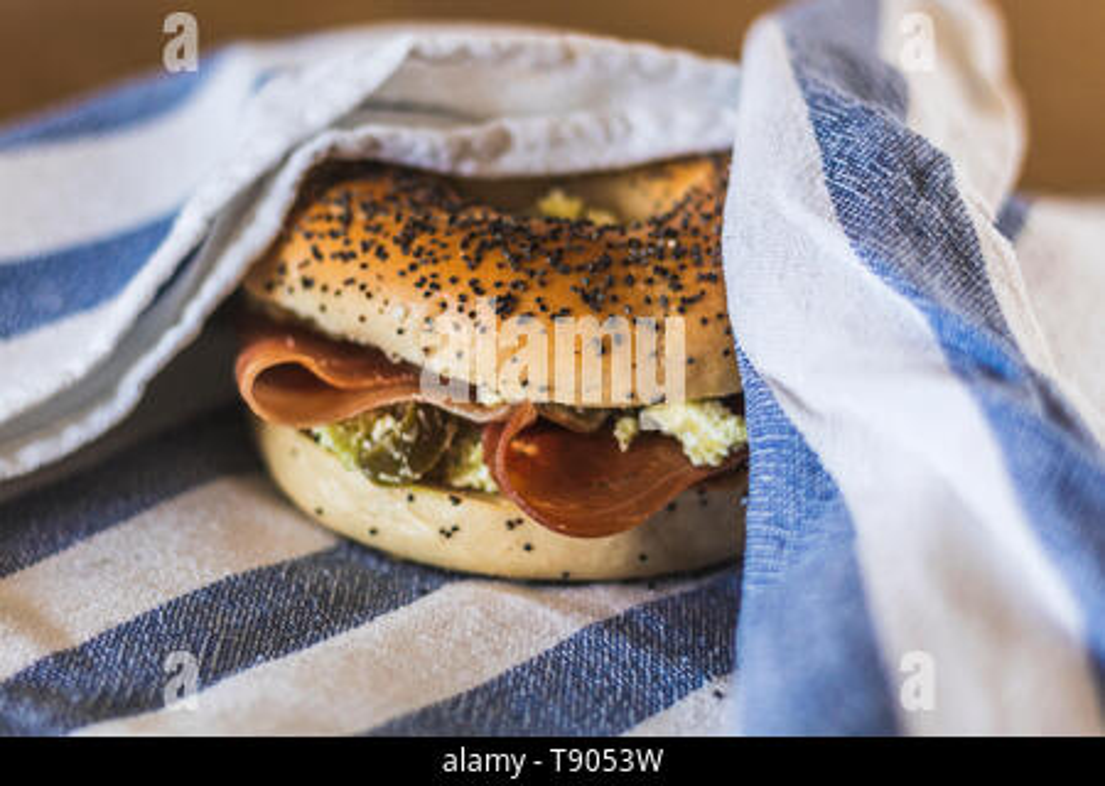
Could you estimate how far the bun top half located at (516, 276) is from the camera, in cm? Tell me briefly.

About 33.3 cm from the camera.

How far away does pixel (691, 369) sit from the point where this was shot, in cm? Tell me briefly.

About 32.7 cm.

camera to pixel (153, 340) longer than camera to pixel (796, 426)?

yes

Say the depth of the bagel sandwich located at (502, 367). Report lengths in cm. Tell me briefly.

It's about 32.6 cm away.

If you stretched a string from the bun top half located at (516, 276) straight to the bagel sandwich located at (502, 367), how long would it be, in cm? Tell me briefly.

The distance is about 1.9 cm.

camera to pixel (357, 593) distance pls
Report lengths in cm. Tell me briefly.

Roughly 34.0 cm.

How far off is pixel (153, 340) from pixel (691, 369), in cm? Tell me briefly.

Somewhere around 11.5 cm.

